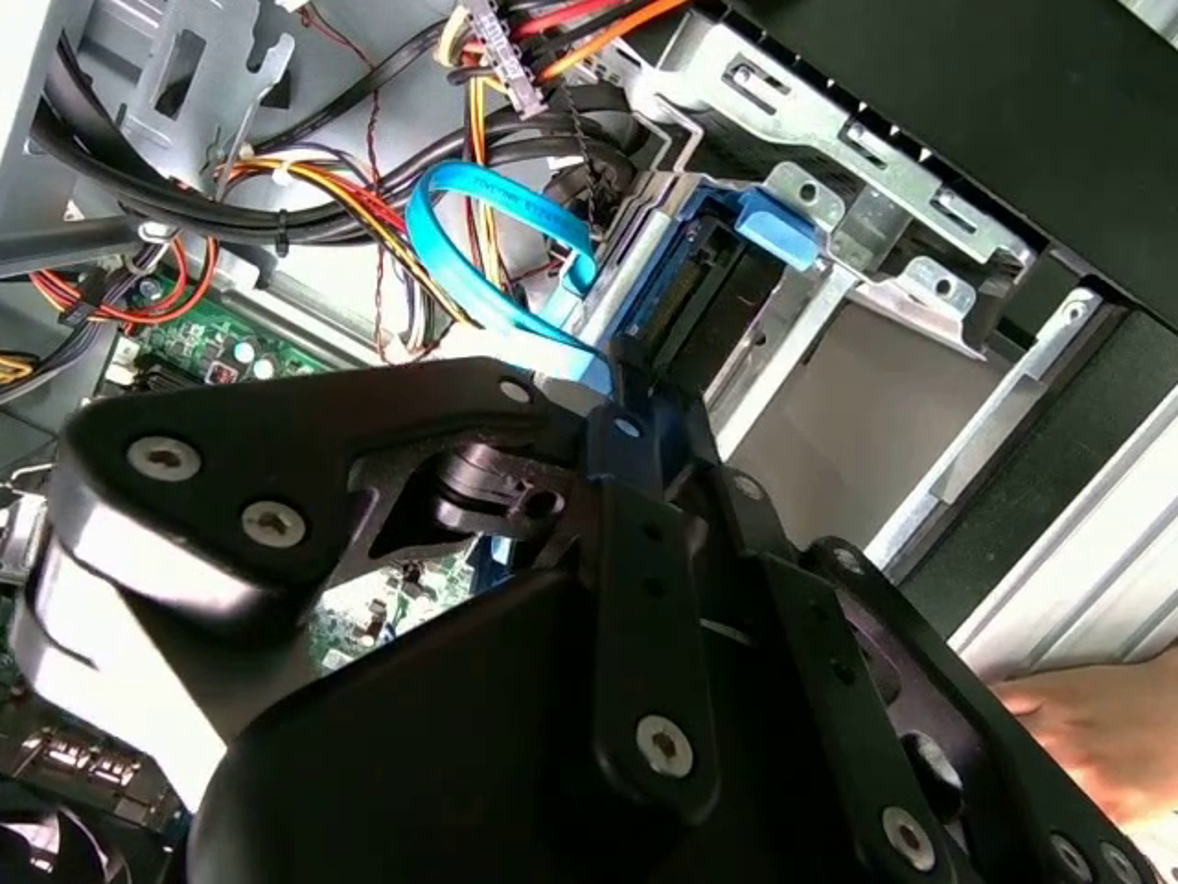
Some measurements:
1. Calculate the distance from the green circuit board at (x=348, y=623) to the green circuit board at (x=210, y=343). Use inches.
Around 5.6 inches.
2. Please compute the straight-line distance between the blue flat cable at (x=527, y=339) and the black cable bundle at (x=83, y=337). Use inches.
That's roughly 9.3 inches.
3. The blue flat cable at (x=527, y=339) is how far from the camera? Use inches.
The camera is 5.7 inches from the blue flat cable at (x=527, y=339).
